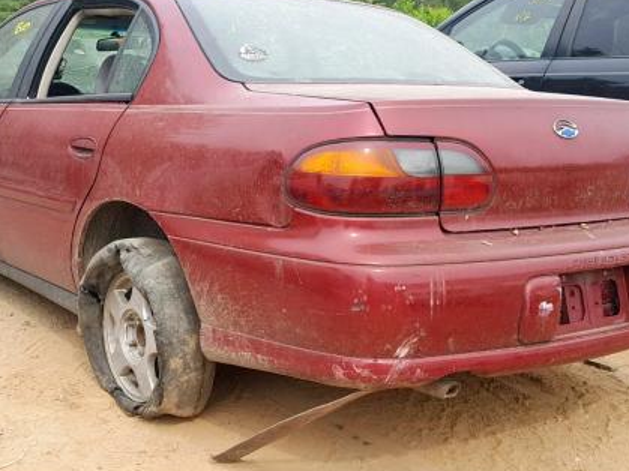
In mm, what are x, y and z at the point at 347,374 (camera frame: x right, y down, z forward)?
(88, 369, 2252)

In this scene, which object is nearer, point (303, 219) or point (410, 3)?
point (303, 219)

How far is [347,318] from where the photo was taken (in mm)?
2210

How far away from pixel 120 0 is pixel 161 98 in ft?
2.54

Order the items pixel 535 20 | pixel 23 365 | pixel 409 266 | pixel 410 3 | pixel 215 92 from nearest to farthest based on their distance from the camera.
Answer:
pixel 409 266, pixel 215 92, pixel 23 365, pixel 535 20, pixel 410 3

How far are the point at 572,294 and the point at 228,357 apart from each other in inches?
40.7

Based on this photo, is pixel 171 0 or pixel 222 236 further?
pixel 171 0

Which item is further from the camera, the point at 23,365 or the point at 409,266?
the point at 23,365

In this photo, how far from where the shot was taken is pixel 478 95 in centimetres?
259

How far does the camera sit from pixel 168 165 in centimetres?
271

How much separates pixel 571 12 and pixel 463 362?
364 centimetres

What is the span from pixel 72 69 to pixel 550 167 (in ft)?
7.38

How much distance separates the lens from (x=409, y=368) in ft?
7.34

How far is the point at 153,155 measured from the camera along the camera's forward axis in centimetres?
277

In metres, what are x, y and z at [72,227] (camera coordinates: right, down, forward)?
(-0.93, -0.03, 3.22)

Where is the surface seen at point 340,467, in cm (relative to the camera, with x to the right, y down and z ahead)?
(8, 73, 269)

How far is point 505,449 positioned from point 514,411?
0.98 ft

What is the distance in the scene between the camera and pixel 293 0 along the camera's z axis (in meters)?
3.43

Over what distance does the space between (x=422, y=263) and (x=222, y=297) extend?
2.11ft

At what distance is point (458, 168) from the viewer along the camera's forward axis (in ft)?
7.65

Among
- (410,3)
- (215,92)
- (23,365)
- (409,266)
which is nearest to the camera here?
(409,266)

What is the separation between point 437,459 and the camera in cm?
274

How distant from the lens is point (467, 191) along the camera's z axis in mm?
2348
